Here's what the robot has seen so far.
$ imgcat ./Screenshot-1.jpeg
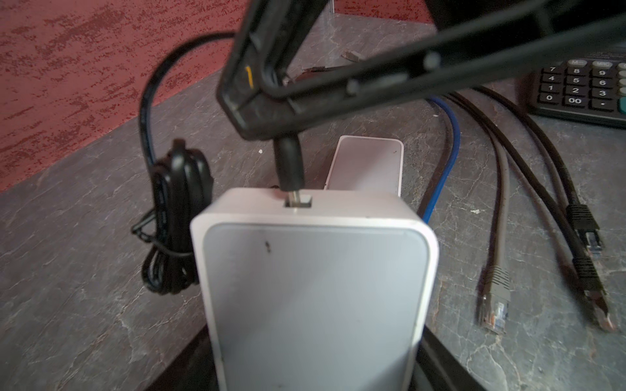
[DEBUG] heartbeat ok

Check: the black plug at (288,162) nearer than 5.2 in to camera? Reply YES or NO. YES
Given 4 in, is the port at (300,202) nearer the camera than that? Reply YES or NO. YES
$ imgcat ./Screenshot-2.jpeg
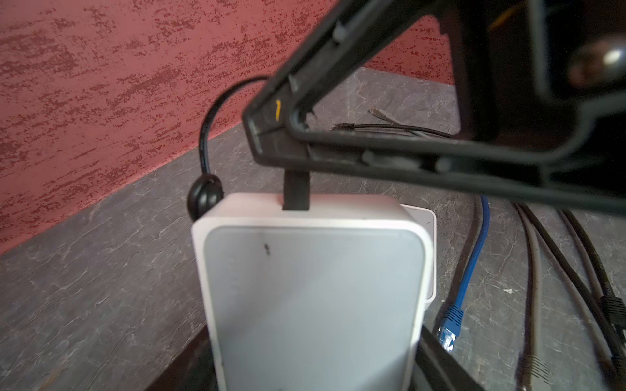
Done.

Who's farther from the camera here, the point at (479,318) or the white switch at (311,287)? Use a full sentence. Depth comparison of the point at (479,318) and the white switch at (311,287): the farther is the point at (479,318).
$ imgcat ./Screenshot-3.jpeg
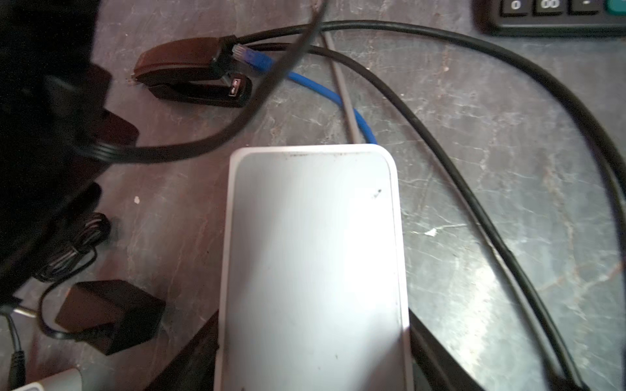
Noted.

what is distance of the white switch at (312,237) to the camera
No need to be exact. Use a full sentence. Measured from the camera, the white switch at (312,237) is 3 in away.
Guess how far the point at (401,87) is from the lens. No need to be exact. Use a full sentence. From the lens, the point at (401,87) is about 7 in away.
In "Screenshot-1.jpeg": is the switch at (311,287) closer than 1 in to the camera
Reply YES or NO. NO
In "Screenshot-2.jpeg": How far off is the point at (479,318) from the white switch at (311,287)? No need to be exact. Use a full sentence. Measured in 3D, the distance from the white switch at (311,287) to the point at (479,318) is 9 in.
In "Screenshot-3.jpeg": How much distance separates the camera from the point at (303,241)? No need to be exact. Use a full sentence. As far as I can tell, the point at (303,241) is 3 in from the camera.
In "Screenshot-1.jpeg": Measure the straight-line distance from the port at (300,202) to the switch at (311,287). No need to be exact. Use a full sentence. In the real scene, the port at (300,202) and the switch at (311,287) are separated by 1 in, point to point.
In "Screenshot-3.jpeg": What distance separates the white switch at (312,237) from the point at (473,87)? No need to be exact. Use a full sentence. A straight line from the white switch at (312,237) to the point at (473,87) would be 7 in long.
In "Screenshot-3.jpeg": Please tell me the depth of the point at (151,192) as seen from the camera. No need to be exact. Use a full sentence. From the lens, the point at (151,192) is about 8 in away.
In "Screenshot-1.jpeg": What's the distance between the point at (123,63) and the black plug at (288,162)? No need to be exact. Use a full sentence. The segment joining the point at (123,63) and the black plug at (288,162) has a length of 20 in.
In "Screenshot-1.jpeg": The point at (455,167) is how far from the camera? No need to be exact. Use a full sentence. The point at (455,167) lies at roughly 9 in from the camera.
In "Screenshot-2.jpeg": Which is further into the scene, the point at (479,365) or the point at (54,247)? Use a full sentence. Of the pair the point at (479,365) and the point at (54,247), the one farther out is the point at (54,247).
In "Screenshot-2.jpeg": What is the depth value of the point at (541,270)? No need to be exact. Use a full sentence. From the lens, the point at (541,270) is about 9 in away.
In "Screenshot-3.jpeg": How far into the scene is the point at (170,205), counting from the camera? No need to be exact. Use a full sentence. Along the camera's viewing axis, the point at (170,205) is 8 in out.
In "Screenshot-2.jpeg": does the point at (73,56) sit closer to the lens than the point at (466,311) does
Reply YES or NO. NO
